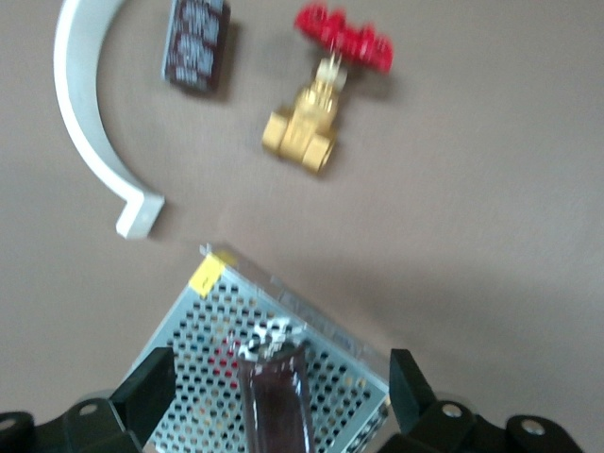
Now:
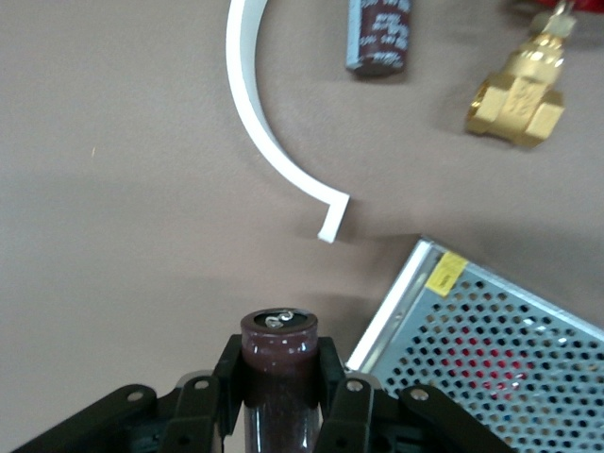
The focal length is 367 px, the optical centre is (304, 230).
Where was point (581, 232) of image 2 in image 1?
[359, 259]
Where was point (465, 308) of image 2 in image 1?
[220, 309]
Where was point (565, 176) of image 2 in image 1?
[350, 207]
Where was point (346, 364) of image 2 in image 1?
[140, 356]
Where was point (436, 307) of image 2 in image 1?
[196, 305]
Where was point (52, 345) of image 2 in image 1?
out of view
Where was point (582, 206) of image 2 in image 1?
[362, 236]
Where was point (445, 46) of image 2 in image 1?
[261, 77]
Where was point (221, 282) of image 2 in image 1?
[40, 263]
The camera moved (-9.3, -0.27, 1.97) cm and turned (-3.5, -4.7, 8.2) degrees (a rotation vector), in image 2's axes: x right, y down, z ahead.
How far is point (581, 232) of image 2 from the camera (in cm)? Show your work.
Match in image 1: (359, 259)
Lens distortion: small
Corrected for the turn = (359, 259) rotated by (3.5, 4.7, -8.2) degrees = (392, 226)
Shift in x = 392 - 581 = -189 px
Pixels from centre = 392 - 304 = 88 px
Depth = (focal length · move right - pixels from centre · move ahead) / shift = (367 · (-9.3) - 88 · 1.97) / (-189) = (-3413.1 - 173.36) / (-189) = -3586.46 / (-189) = 19.0 cm
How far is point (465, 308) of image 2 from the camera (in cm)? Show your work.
Match in image 1: (220, 309)
Lens distortion: small
Corrected for the turn = (220, 309) rotated by (3.5, 4.7, -8.2) degrees = (262, 294)
Shift in x = 262 - 465 = -203 px
Pixels from centre = 262 - 304 = -42 px
Depth = (focal length · move right - pixels from centre · move ahead) / shift = (367 · (-9.3) - (-42) · 1.97) / (-203) = (-3413.1 - (-82.74)) / (-203) = -3330.36 / (-203) = 16.4 cm
